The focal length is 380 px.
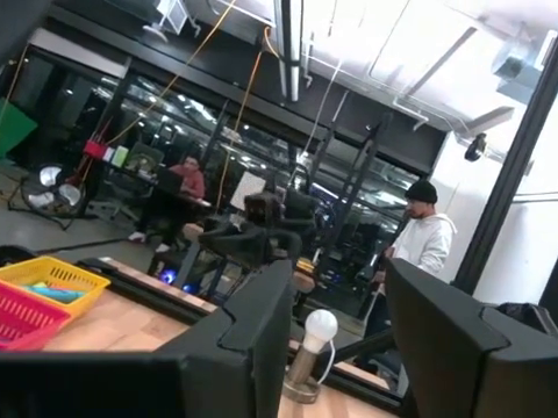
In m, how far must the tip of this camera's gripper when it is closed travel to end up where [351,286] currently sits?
3.467

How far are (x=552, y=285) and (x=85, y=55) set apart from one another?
542.3cm

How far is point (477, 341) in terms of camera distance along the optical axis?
5.9cm

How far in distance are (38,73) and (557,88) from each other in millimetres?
5425

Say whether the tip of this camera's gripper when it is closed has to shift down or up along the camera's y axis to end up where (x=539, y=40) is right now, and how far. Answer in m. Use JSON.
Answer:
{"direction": "up", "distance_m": 1.208}

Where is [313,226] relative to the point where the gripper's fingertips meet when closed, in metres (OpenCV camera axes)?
(0.044, 0.012, 0.566)

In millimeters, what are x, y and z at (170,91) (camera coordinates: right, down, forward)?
(-1308, -1433, 4692)

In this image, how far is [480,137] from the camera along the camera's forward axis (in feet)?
13.369

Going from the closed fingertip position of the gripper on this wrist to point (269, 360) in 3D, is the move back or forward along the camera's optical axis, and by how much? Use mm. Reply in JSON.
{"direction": "back", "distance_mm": 36}

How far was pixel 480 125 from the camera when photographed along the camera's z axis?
155.99 inches

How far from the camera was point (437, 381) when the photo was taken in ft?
0.240

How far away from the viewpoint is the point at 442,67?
11.572 ft

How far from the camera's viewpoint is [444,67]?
351.5 centimetres

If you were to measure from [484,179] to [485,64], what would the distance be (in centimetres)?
141.0

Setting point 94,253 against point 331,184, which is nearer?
point 94,253

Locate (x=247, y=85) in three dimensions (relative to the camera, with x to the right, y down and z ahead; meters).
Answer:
(-0.383, -1.525, 4.696)

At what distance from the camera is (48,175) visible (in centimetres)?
406.0

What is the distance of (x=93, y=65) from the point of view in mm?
4710

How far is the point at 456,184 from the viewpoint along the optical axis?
13.591ft

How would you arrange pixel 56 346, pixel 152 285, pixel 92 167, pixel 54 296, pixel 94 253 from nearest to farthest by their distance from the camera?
pixel 56 346, pixel 54 296, pixel 152 285, pixel 94 253, pixel 92 167

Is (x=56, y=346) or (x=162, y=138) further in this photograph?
(x=162, y=138)

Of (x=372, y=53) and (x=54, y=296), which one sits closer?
(x=54, y=296)

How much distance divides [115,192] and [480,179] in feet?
13.987

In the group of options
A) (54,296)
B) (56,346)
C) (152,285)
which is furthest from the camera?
(152,285)

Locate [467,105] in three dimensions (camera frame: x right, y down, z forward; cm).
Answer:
(205.8, -113.3, 394.3)

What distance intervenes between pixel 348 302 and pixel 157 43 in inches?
149.68

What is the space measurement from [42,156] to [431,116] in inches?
183.55
